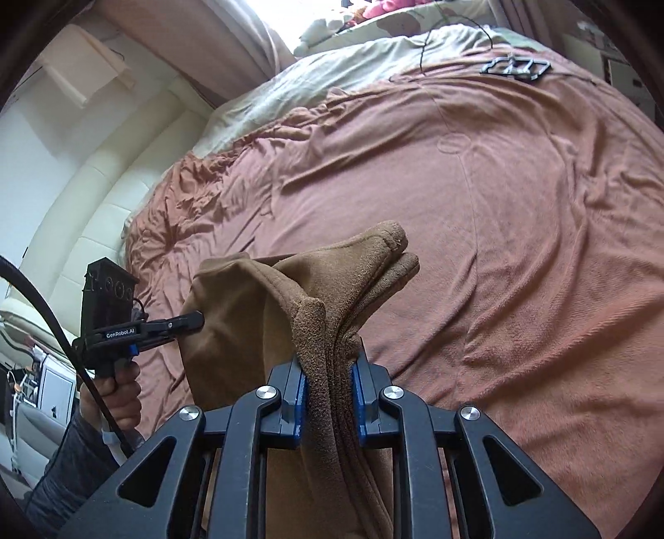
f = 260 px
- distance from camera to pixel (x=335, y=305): 4.3 in.
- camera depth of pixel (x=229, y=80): 44.9 in.
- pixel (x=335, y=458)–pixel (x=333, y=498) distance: 1.0 in.
